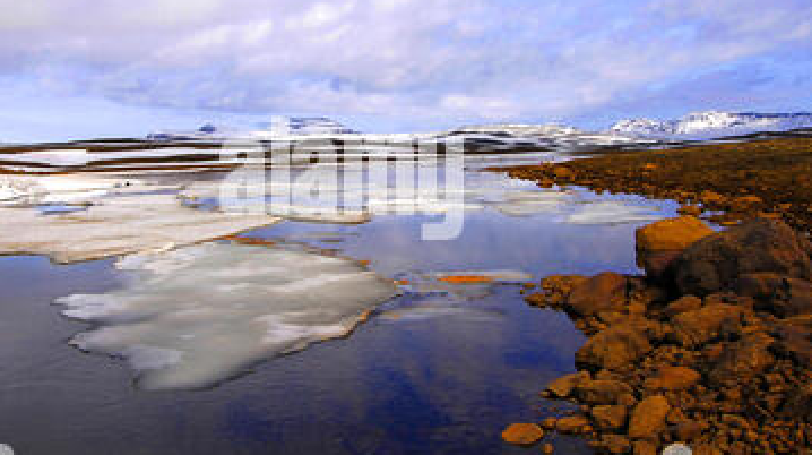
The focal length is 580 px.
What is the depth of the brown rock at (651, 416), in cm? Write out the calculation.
Opposite edges: (648, 396), (648, 438)
Actual size ≈ 30.3 cm
Size in pixels = 438 − 396 = 42 px
Depth = focal length × actual size ÷ size in pixels = 580 × 30.3 ÷ 42 = 418.4 cm
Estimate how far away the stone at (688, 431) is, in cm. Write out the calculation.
Opposite edges: (672, 428), (704, 428)
Actual size ≈ 22.2 cm
Size in pixels = 704 − 672 = 32 px
Depth = focal length × actual size ÷ size in pixels = 580 × 22.2 ÷ 32 = 402.4 cm
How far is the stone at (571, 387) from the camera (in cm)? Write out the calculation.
Opposite edges: (549, 396), (587, 373)
Actual size ≈ 38.1 cm
Size in pixels = √((587 − 549)² + (396 − 373)²) = 44 px
Depth = focal length × actual size ÷ size in pixels = 580 × 38.1 ÷ 44 = 502.2 cm
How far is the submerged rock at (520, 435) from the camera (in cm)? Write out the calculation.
Opposite edges: (500, 433), (545, 433)
Actual size ≈ 32.4 cm
Size in pixels = 545 − 500 = 45 px
Depth = focal length × actual size ÷ size in pixels = 580 × 32.4 ÷ 45 = 417.6 cm
